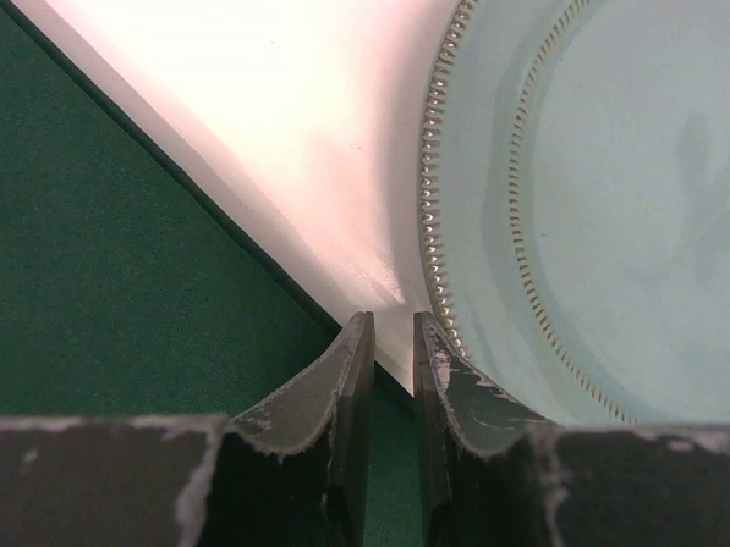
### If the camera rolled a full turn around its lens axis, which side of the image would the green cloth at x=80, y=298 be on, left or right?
left

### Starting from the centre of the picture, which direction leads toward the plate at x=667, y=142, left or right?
right

